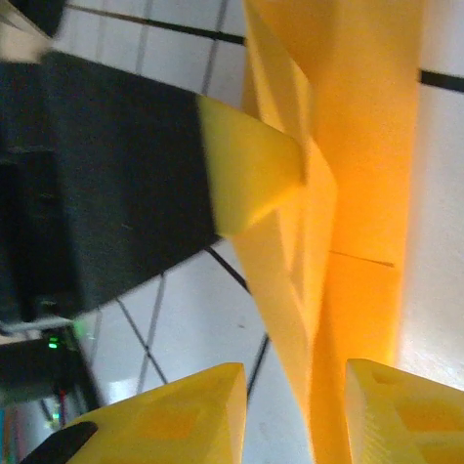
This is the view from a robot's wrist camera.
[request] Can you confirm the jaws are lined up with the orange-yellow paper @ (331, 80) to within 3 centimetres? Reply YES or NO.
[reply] NO
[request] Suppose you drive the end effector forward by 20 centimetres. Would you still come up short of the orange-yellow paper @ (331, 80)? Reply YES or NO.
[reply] NO
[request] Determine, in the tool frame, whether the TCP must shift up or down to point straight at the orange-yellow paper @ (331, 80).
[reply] up
